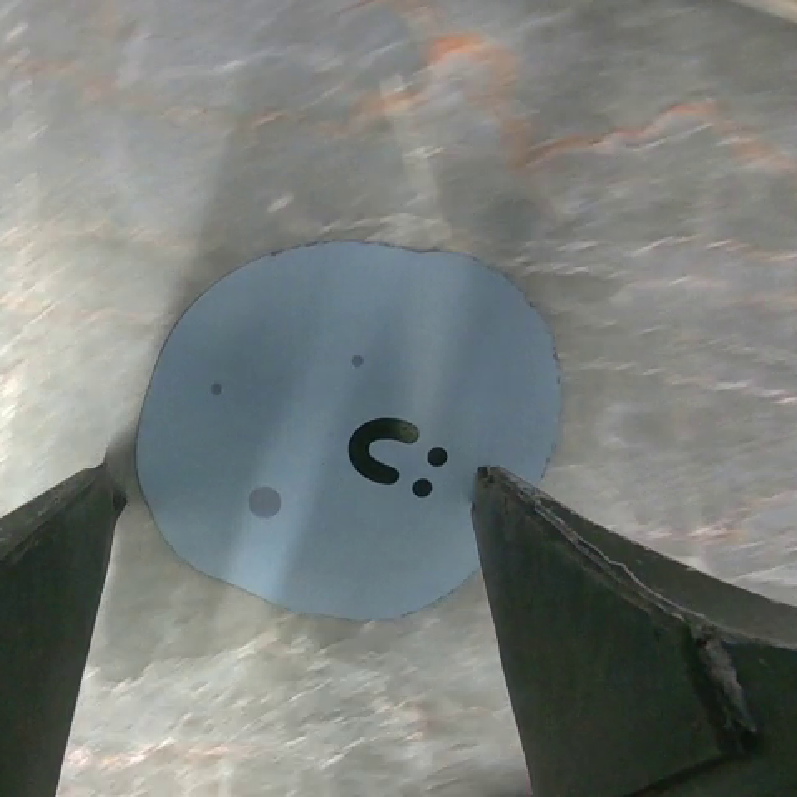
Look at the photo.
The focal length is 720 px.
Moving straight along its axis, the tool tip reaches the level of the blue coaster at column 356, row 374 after 1.7 centimeters.
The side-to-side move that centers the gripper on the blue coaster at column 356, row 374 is 1.4 centimeters to the right.
